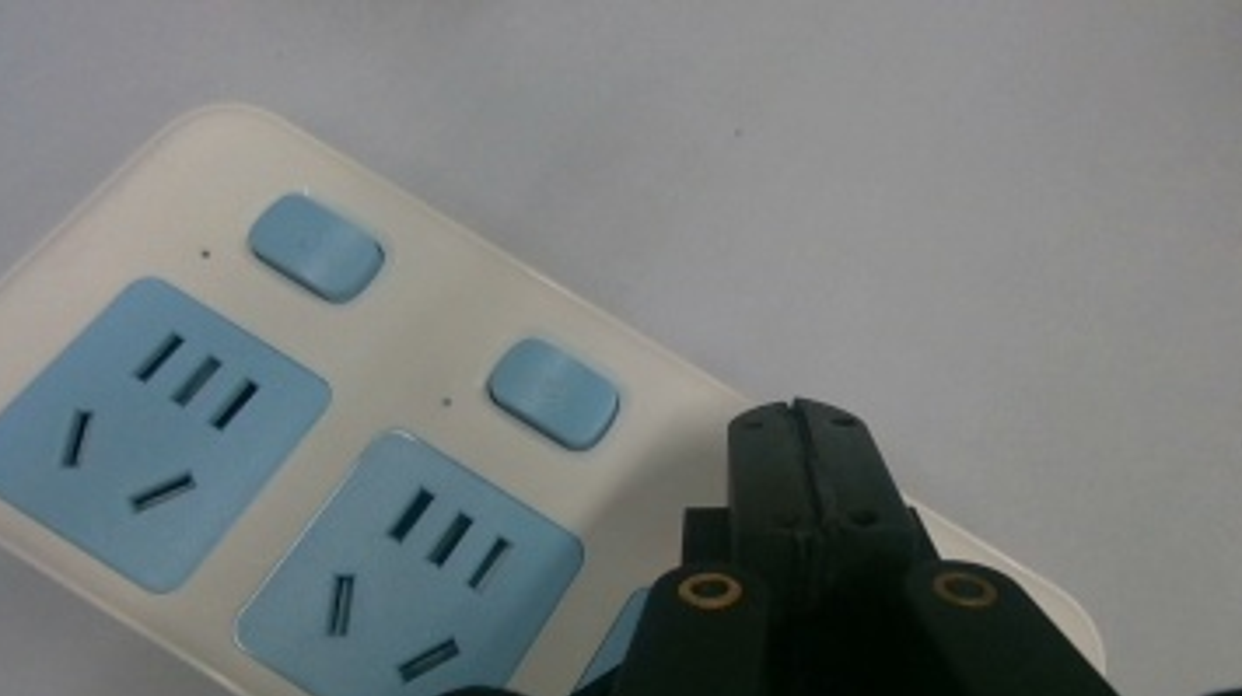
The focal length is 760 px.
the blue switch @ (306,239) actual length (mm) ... 19
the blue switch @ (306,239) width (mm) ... 12
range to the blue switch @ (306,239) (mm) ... 114
